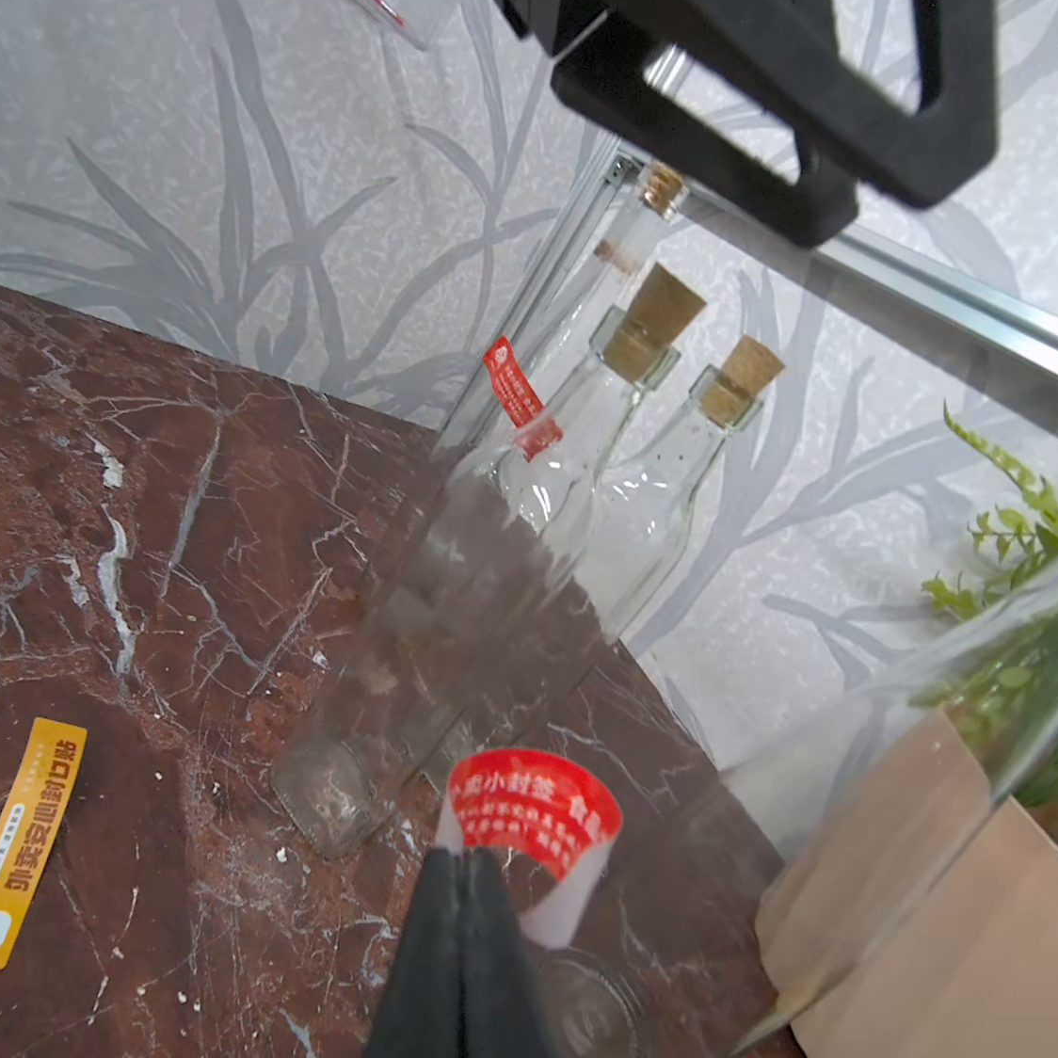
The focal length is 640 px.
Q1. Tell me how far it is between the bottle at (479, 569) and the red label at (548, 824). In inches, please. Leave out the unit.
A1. 5.6

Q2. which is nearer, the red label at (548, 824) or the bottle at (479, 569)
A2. red label

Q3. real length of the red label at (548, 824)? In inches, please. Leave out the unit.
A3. 1.1

